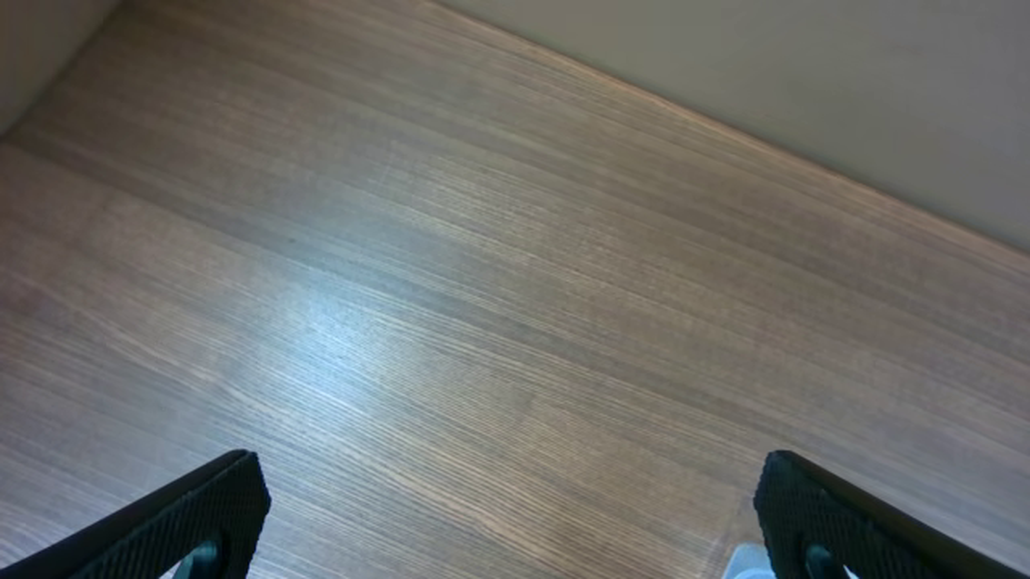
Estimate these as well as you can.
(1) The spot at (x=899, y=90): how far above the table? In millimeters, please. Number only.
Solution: 94
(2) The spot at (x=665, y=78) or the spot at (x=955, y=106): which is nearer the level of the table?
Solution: spot at (x=665, y=78)
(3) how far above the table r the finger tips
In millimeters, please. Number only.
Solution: 288
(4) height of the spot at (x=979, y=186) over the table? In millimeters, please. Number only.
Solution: 40
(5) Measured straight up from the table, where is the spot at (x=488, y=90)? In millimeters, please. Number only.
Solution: 0
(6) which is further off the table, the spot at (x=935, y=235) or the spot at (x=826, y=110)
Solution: spot at (x=826, y=110)
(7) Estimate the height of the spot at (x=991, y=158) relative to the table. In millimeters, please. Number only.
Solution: 68
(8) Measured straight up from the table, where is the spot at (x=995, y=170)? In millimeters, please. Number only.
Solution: 60
